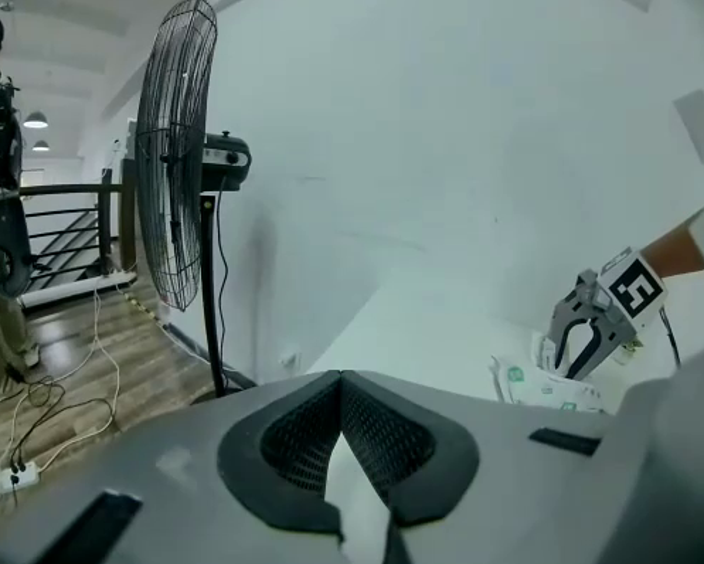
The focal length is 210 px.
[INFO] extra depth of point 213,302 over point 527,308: 7.4 cm
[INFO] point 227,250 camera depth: 78.3 cm
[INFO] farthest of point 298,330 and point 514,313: Point 298,330
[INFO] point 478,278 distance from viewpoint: 52.0 cm
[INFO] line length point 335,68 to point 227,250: 77.0 cm
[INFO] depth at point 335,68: 48.5 cm
